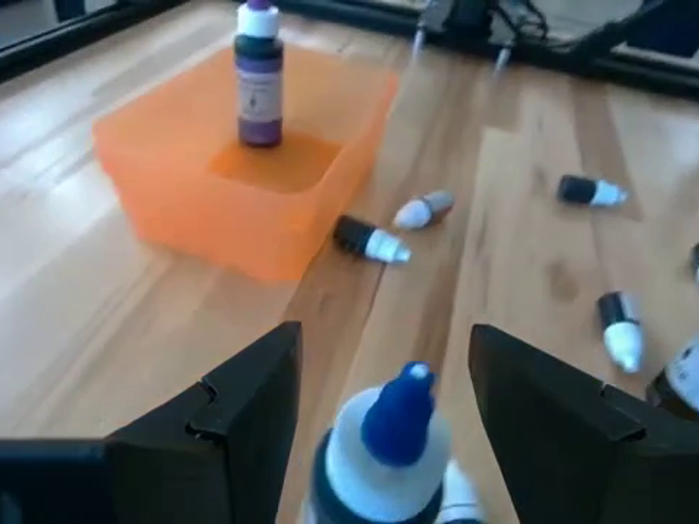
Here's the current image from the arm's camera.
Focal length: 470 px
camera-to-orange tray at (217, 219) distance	24.4 centimeters
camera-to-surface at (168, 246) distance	28.1 centimeters
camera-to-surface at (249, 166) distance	35.4 centimeters
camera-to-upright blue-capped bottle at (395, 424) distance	9.5 centimeters
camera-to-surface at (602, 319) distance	27.0 centimeters
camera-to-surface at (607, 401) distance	6.9 centimeters
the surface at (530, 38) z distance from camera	60.6 centimeters
